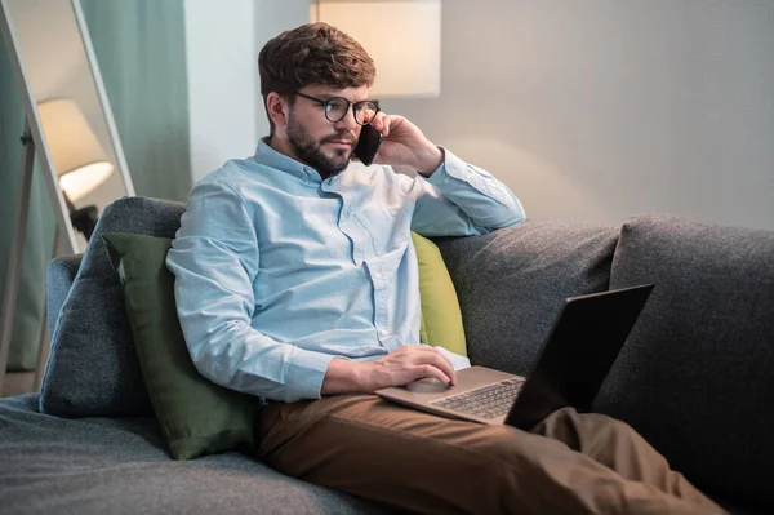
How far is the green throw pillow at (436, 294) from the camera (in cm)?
194.2
